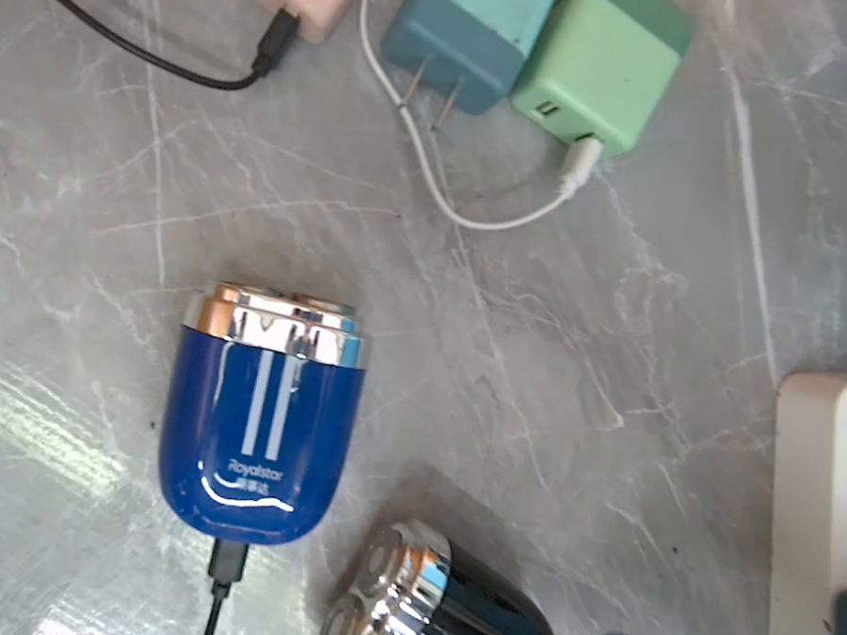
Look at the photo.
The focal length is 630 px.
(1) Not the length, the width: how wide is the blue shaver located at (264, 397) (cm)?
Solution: 5.3
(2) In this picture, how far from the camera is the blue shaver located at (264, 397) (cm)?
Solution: 17.7
